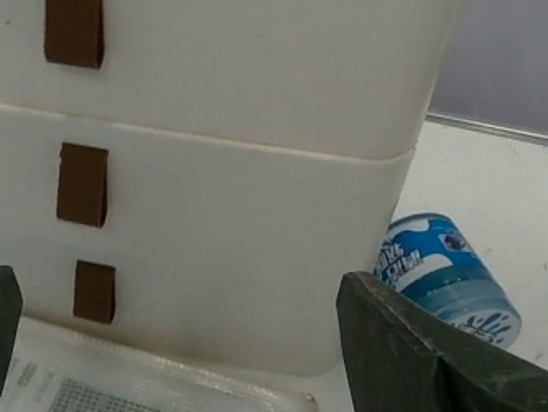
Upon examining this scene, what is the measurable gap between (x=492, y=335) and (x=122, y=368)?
19.6 centimetres

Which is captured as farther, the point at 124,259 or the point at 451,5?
the point at 124,259

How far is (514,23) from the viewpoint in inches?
23.08

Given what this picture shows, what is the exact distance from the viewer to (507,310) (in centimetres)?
34.3

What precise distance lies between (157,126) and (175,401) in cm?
14.9

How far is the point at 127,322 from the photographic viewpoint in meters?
0.344

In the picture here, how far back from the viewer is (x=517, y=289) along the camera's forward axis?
1.431 ft

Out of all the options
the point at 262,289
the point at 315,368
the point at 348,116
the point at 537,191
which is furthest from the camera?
the point at 537,191

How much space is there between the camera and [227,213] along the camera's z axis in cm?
28.6

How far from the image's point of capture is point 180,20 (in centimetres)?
23.1

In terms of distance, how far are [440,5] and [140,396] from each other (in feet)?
0.755

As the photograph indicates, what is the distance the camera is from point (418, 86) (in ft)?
0.807

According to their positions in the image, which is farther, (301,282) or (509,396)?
(301,282)

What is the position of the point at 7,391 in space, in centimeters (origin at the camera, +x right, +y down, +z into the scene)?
(-13.5, 9.4, 31.4)

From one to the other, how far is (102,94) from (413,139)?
0.126m

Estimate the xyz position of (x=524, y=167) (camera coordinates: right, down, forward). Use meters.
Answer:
(0.198, -0.031, 0.541)

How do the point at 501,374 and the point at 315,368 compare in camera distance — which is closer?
the point at 501,374

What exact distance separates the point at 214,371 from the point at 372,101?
17.9 cm

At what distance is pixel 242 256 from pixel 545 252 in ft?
0.850

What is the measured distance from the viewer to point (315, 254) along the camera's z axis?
29.9cm

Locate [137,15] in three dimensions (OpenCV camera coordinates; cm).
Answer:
(-5.0, -6.9, 23.1)

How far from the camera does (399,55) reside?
23.5 centimetres

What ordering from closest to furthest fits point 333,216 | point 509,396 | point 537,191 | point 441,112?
point 509,396, point 333,216, point 537,191, point 441,112
